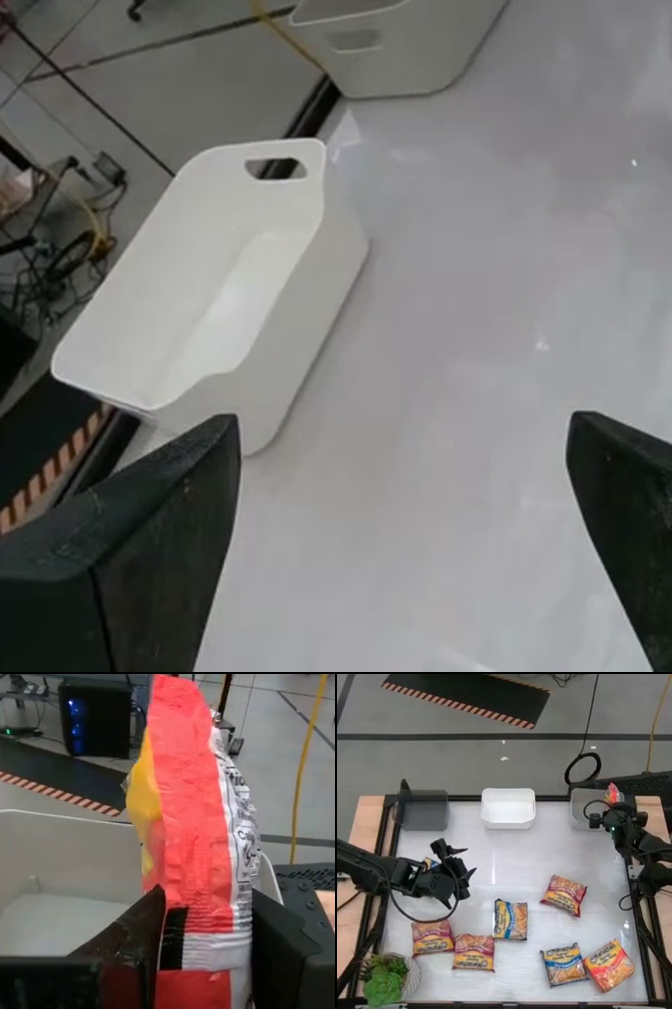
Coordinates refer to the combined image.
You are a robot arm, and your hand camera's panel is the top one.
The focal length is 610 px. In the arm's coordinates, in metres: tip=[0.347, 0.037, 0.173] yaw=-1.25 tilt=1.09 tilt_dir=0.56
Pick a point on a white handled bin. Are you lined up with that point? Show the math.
White handled bin: at (217, 297)
Going straight down, the gripper lands at: (571, 654)
Error right in the image ≈ -0.202 m
Error up in the image ≈ 0.264 m
Image right, in the arm's axes = (cos(yaw), sin(yaw)) = (cos(-1.25), sin(-1.25)) = (0.315, -0.949)
Image up, in the arm's axes = (-sin(yaw), cos(yaw)) = (0.949, 0.315)
Move = error right × image right + error up × image up = -0.202 × (0.315, -0.949) + 0.264 × (0.949, 0.315) = (0.187, 0.275) m
New position = tip + move = (0.347, 0.037) + (0.187, 0.275) = (0.534, 0.312) m
Length of the move = √(0.187² + 0.275²) = 0.333 m
Lined up (within 0.02 m)? 0.333 ≥ 0.02, so no
